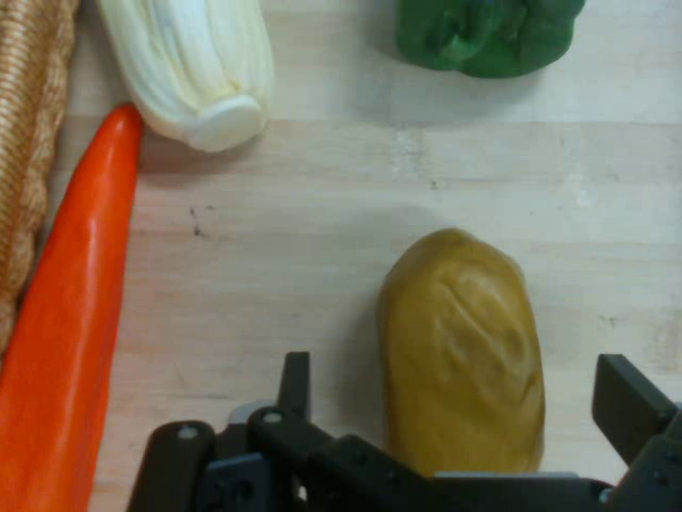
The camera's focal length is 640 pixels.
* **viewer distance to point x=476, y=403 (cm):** 19.0
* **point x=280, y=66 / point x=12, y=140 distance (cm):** 10.9
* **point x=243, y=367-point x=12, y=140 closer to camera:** point x=12, y=140
